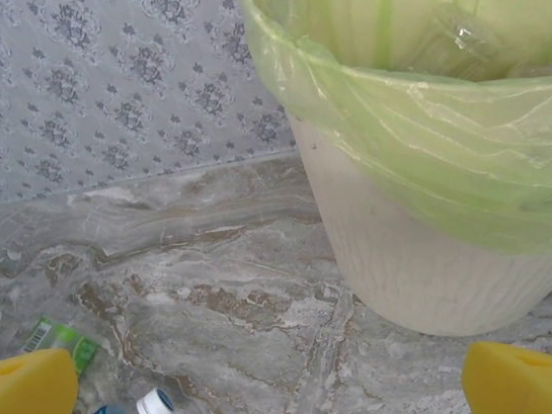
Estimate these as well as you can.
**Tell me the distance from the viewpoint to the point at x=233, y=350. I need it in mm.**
406 mm.

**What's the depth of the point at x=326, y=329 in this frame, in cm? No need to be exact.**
40 cm.

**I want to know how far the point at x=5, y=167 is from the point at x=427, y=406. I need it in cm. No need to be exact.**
65 cm.

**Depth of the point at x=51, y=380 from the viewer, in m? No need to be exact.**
0.08 m.

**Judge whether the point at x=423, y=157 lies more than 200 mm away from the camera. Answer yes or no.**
No.

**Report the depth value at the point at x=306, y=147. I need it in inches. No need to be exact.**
10 in.

